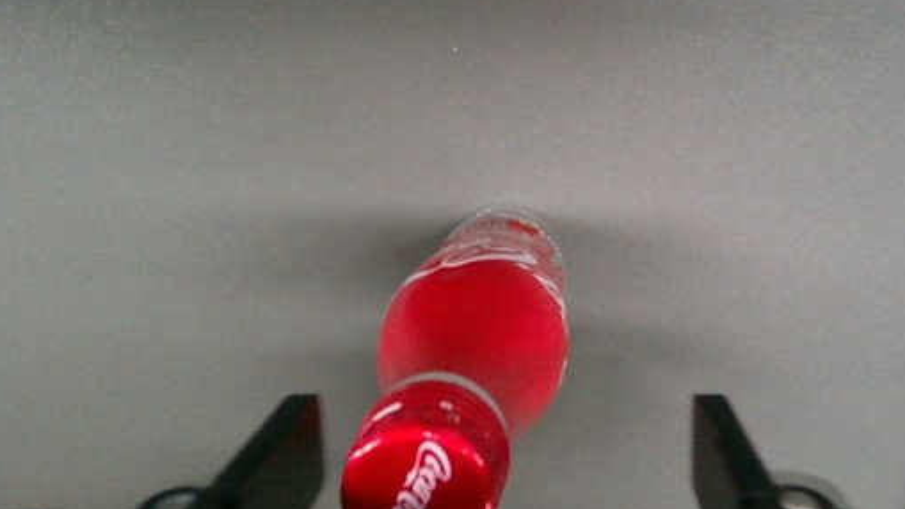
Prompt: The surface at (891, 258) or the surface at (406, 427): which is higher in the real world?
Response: surface at (406, 427)

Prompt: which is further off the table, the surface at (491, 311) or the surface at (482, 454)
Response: surface at (482, 454)

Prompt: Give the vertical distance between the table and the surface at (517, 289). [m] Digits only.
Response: 0.114

